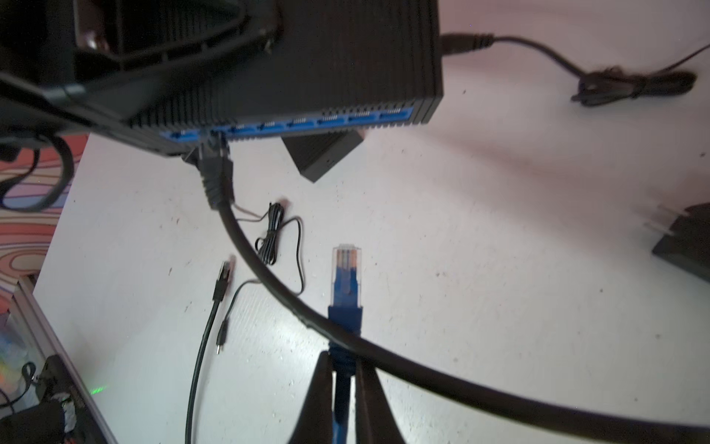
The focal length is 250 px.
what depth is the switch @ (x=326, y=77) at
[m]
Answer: approximately 0.106 m
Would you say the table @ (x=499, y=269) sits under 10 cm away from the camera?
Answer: no
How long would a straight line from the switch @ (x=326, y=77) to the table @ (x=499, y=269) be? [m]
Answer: approximately 0.182 m
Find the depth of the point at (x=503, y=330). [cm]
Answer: approximately 18.8 cm
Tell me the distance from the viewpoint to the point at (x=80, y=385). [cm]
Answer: approximately 39.0 cm
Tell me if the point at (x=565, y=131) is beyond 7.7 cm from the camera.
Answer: yes
